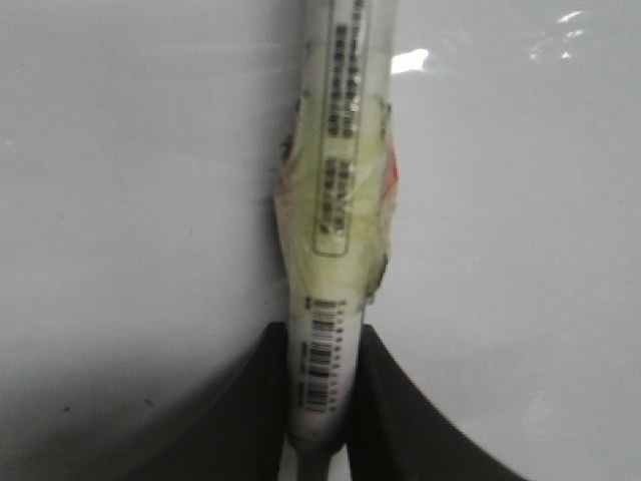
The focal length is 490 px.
the marker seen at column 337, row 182 offset from fingertips: Right by 0 cm, then up by 5 cm, then back by 2 cm.
